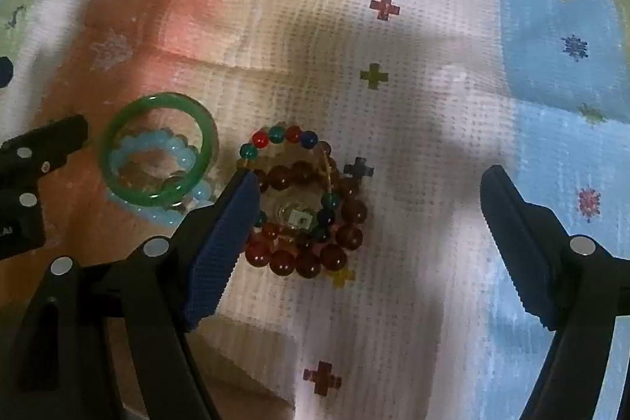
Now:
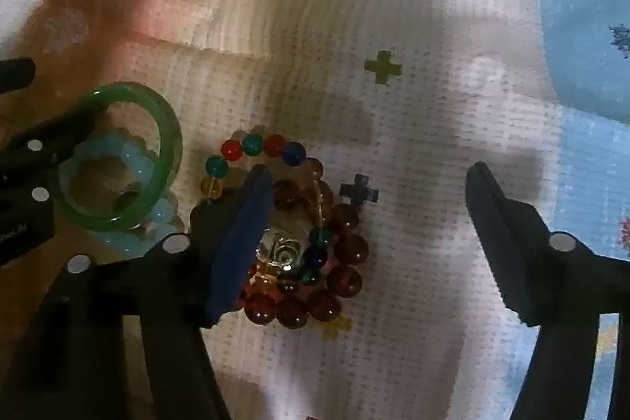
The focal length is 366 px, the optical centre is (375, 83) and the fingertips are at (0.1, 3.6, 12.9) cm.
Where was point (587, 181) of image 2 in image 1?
[541, 157]
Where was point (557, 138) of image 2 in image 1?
[512, 123]
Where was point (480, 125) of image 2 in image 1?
[449, 115]
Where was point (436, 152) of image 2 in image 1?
[416, 136]
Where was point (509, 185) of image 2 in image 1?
[476, 160]
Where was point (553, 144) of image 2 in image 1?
[508, 127]
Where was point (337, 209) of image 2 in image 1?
[342, 181]
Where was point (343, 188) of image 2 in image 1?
[346, 167]
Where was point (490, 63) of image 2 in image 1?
[455, 69]
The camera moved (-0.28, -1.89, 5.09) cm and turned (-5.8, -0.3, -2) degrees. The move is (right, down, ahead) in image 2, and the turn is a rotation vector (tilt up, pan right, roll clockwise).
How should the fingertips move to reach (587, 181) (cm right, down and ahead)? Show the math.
Match in image 1: (541, 157)
Lens distortion: too large to triangulate
Depth by eye: about 14.5 cm
Right of the camera: about 9.9 cm
Down from the camera: about 4.6 cm
From the fingertips = (right, down, depth) - fingertips = (9.9, 4.6, 14.5) - (0.1, 3.6, 12.9) = (9.8, 1.0, 1.6) cm
Between the fingers? no
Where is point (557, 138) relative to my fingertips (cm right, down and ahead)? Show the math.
Match in image 1: (512, 123)
Lens distortion: large, but it mostly cancels out here
Without the rotation = (512, 123) rotated by (5.8, 0.3, 2) degrees = (512, 91)
Shift in y = 91 - 138 = -47 px
Pixels from centre = 91 - 83 = 8 px
Depth = (focal length * move down - pixels from centre * move ahead) / shift = (366 * (-1.89) - 8 * 5.09) / (-47) = (-691.74 - 40.72) / (-47) = -732.46 / (-47) = 15.6 cm
Right of the camera: about 8.6 cm
Down from the camera: about 2.6 cm
From the fingertips = (right, down, depth) - fingertips = (8.6, 2.6, 15.6) - (0.1, 3.6, 12.9) = (8.5, -1.0, 2.7) cm
Between the fingers? no
